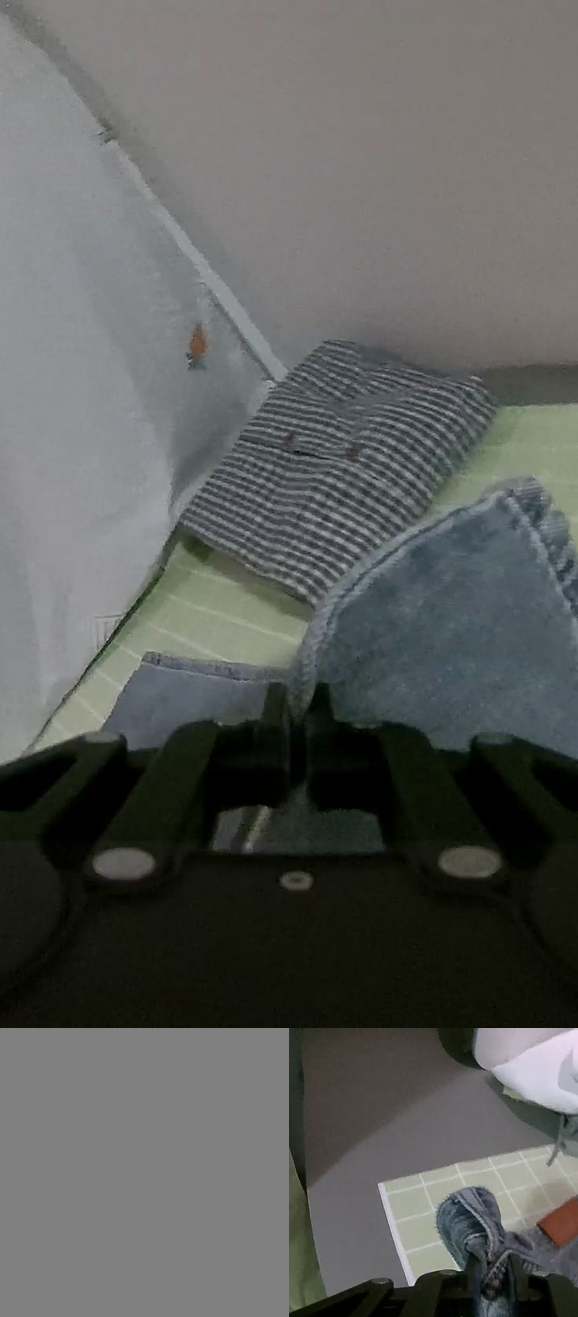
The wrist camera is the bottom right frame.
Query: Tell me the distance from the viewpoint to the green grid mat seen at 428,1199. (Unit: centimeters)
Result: 36.0 cm
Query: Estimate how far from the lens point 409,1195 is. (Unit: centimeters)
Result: 36.2 cm
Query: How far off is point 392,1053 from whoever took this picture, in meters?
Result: 0.522 m
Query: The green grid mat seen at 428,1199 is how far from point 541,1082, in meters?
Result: 0.232 m
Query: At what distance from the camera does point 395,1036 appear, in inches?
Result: 21.8 in
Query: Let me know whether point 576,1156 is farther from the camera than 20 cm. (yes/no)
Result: yes
